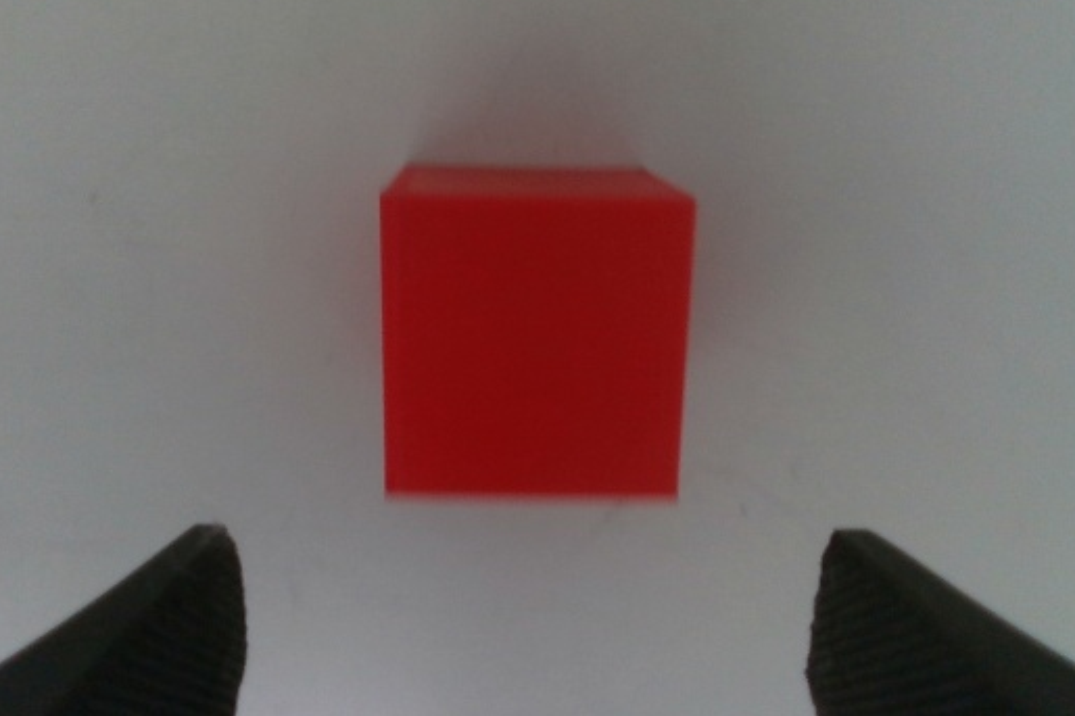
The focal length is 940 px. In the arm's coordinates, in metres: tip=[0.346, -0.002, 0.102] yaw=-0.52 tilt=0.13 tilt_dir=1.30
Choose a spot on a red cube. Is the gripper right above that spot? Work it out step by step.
Red cube: pixel (535, 328)
Going straight down, the gripper lands at: (529, 486)
Error right in the image ≈ 0.000 m
Error up in the image ≈ 0.026 m
Image right, in the arm's axes = (cos(yaw), sin(yaw)) = (cos(-0.52), sin(-0.52)) = (0.868, -0.497)
Image up, in the arm's axes = (-sin(yaw), cos(yaw)) = (0.497, 0.868)
Move = error right × image right + error up × image up = 0.000 × (0.868, -0.497) + 0.026 × (0.497, 0.868) = (0.013, 0.023) m
Target = tip + move = (0.346, -0.002) + (0.013, 0.023) = (0.359, 0.021) m
Distance to move = √(0.013² + 0.023²) = 0.026 m
Lined up (within 0.02 m)? 0.026 ≥ 0.02, so no
